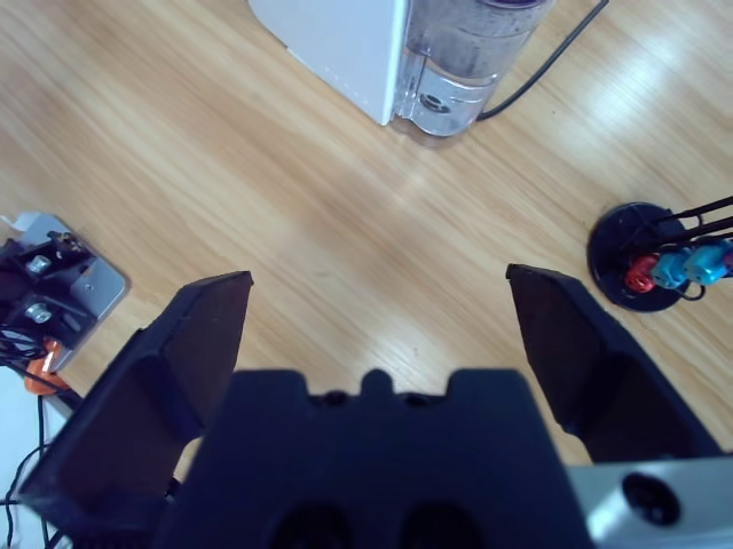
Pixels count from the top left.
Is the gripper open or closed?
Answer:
The gripper is open.
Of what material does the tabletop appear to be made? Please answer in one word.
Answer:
Wood
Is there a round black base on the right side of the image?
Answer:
Yes, there is.
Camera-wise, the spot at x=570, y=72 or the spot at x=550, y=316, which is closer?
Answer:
spot at x=550, y=316
